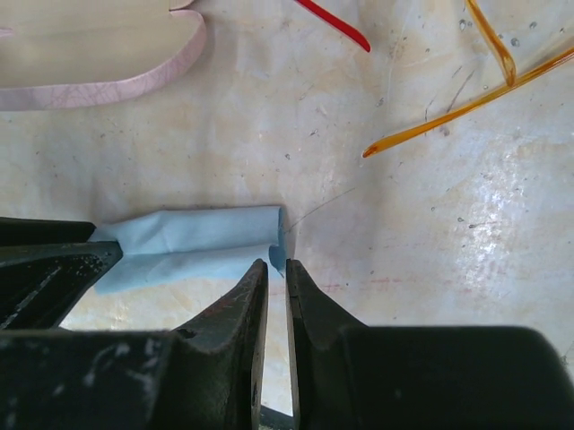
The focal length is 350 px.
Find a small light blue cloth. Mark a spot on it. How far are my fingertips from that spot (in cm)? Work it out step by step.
Where the fingertips would meet: at (278, 265), depth ≈ 14.9 cm
Small light blue cloth: at (168, 245), depth ≈ 20.3 cm
Ahead = object depth - fingertip depth = 20.3 - 14.9 = 5.4 cm
Right of the fingertips ≈ -6.5 cm
Down from the fingertips ≈ -0.4 cm
Straight-line distance = √(ahead² + right² + down²) = √(5.4² + (-6.5)² + (-0.4)²) = 8.5 cm
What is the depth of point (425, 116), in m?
0.15
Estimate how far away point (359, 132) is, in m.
0.16
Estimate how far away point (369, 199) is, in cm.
16.9
